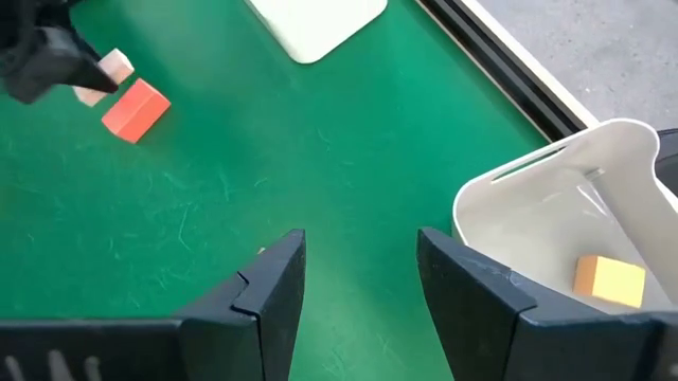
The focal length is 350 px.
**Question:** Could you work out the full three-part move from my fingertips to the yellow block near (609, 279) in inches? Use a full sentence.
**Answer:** The fingertips will meet the yellow block near (609, 279) after a gripper-frame move of 7.2 in to the right, 3.5 in down and 4.3 in forward.

